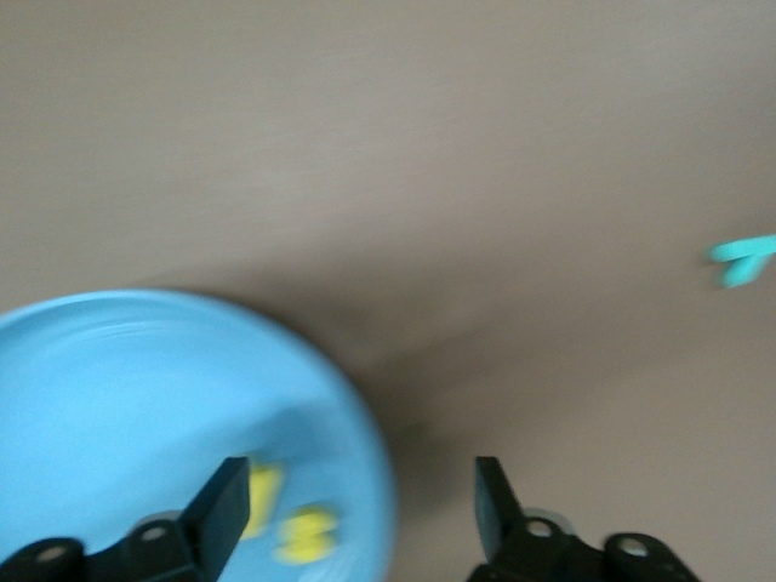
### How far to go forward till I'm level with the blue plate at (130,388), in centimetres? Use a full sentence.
The approach-axis offset between the TCP and the blue plate at (130,388) is 3.5 centimetres.

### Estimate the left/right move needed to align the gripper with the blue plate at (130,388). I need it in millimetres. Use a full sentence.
To line the gripper up with the blue plate at (130,388), it needs to move 101 millimetres to the left.

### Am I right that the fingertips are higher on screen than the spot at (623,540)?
Yes.

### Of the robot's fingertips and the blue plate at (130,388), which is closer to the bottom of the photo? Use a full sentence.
The robot's fingertips are nearer the bottom of the photo than the blue plate at (130,388).

